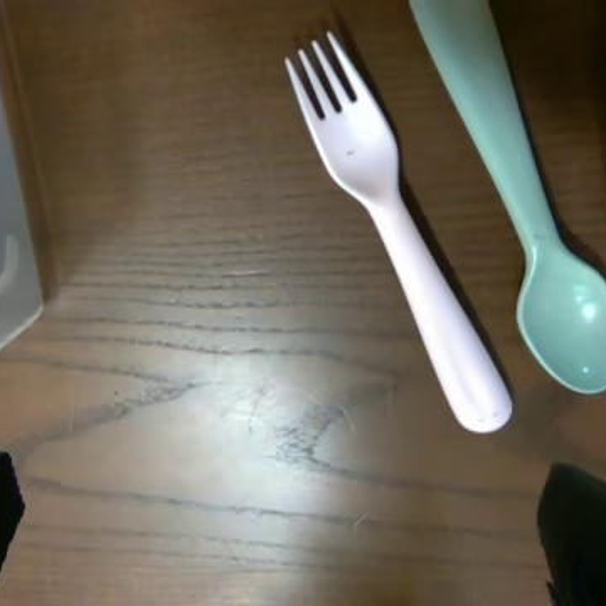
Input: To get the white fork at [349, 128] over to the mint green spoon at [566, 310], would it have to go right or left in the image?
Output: right
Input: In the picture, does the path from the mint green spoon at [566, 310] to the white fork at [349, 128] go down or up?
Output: up
